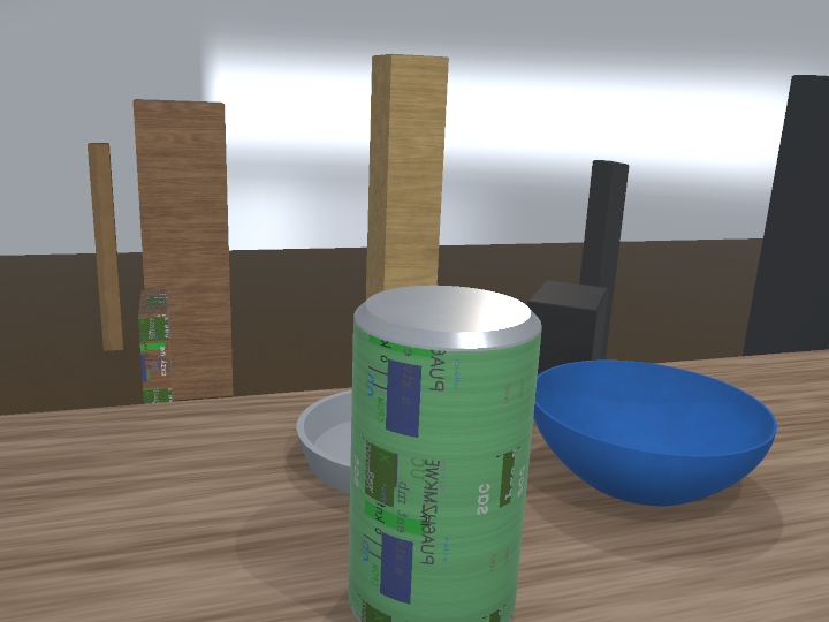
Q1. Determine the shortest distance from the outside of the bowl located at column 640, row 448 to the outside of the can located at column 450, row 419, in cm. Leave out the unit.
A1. 6.6

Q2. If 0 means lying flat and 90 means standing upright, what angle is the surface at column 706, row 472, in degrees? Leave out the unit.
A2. 73

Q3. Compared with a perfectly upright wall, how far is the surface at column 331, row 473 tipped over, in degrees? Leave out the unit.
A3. 18

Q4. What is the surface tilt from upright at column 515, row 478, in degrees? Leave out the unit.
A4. 0

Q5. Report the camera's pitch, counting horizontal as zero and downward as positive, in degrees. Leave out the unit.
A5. 17

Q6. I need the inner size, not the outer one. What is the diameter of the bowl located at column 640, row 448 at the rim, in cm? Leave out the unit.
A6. 12.1

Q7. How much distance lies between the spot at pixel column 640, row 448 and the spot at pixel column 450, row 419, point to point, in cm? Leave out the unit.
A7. 22.7

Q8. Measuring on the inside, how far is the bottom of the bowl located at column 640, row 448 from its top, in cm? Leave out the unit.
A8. 3.9

